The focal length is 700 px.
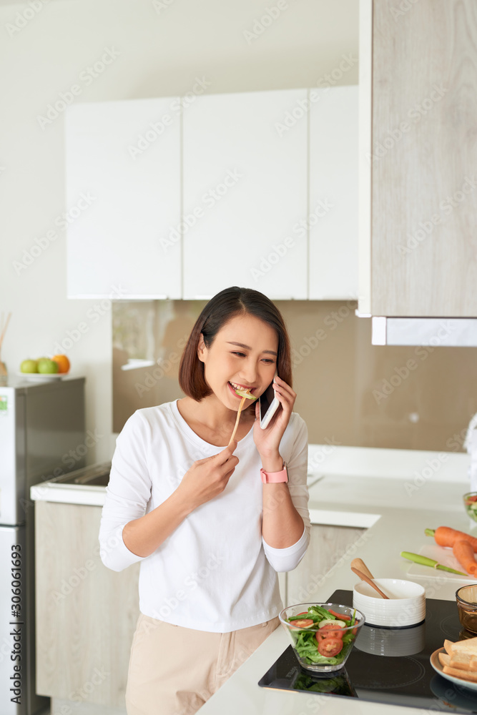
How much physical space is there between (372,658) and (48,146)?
2.74 m

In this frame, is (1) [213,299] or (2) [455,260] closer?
(2) [455,260]

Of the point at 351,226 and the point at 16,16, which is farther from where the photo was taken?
the point at 16,16

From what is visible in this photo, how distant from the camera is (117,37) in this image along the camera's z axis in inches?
122

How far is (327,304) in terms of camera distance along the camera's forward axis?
2896 mm

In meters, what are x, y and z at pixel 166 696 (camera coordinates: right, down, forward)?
(-0.14, 0.66, 1.36)

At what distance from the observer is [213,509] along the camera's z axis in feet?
4.65

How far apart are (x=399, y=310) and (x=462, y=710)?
0.63 metres

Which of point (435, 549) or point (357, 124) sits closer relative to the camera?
point (435, 549)

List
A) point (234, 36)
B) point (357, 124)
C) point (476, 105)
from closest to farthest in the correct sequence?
point (476, 105), point (357, 124), point (234, 36)

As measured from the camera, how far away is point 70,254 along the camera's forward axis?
2.80 m

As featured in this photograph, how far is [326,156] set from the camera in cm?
251

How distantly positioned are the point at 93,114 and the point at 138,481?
1810 mm

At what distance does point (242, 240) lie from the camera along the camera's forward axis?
102 inches

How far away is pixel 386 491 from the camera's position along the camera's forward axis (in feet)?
8.82

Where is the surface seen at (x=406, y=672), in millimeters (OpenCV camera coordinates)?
(268, 502, 1117)

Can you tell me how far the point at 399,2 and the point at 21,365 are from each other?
226 cm

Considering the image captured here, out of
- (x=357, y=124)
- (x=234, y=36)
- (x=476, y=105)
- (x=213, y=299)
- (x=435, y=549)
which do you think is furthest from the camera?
(x=234, y=36)

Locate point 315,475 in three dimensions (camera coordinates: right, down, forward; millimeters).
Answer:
(317, 488, 2906)

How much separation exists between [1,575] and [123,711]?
693 mm

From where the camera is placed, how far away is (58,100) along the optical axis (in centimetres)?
319

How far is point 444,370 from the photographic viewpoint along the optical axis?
277 cm

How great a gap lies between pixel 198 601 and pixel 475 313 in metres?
0.76
